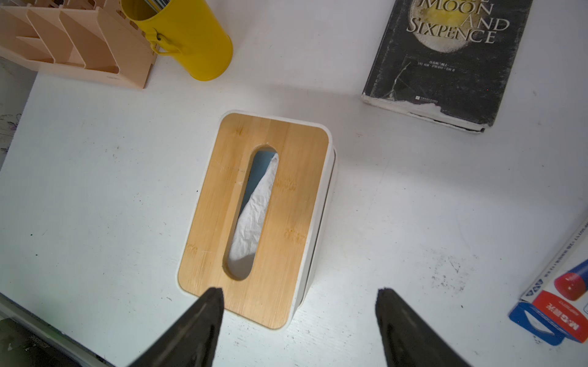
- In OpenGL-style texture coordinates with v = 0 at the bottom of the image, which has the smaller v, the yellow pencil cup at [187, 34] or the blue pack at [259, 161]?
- The blue pack
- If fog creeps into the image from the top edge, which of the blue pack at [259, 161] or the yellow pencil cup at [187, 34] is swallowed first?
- The yellow pencil cup
